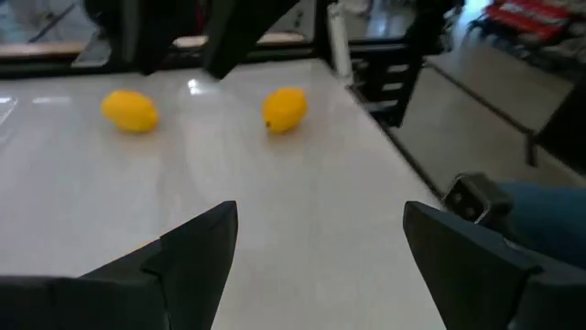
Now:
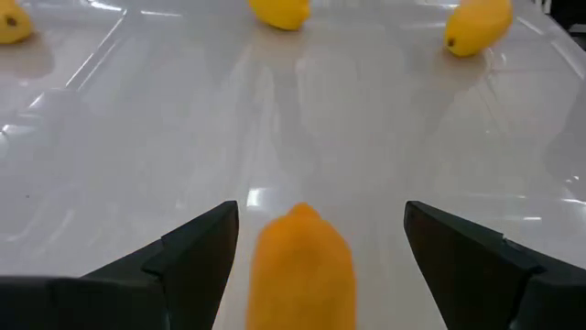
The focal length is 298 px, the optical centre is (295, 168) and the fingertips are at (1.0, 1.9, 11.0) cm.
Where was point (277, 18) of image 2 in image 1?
[133, 124]
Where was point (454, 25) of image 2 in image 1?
[267, 112]
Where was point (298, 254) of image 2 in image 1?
out of view
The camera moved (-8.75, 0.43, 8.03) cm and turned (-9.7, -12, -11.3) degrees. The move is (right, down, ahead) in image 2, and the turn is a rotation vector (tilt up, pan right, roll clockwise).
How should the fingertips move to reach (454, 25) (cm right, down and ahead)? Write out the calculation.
Same point in image 1: (267, 112)
Lens distortion: small
Corrected for the turn = (267, 112) rotated by (9.7, 12, 11.3) degrees = (347, 59)
Parallax in x = 347 − 454 = -107 px
Pixels from centre = 347 − 295 = 52 px
Depth = (focal length × move right − pixels from centre × move ahead) / parallax = (298 × (-8.75) − 52 × 8.03) / (-107) = (-2607.5 − 417.56) / (-107) = -3025.06 / (-107) = 28.3 cm
Right of the camera ≈ 15.3 cm
Down from the camera ≈ -13.7 cm
Offset = (right, down, depth) − fingertips = (15.3, -13.7, 28.3) − (1.0, 1.9, 11.0) = (14.3, -15.6, 17.3) cm
Between the fingers? no
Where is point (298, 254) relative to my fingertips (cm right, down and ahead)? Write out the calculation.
Same point in image 1: out of view, so can't triangulate
Estimated depth ≈ 11.9 cm
Right of the camera = (x − centre x) × depth / focal length = (298 − 295) × 11.9 / 298 = 0.1 cm
Down from the camera = (y − centre y) × depth / focal length = (254 − 168) × 11.9 / 298 = 3.4 cm
Offset = (right, down, depth) − fingertips = (0.1, 3.4, 11.9) − (1.0, 1.9, 11.0) = (-0.9, 1.5, 0.9) cm
Between the fingers? maybe
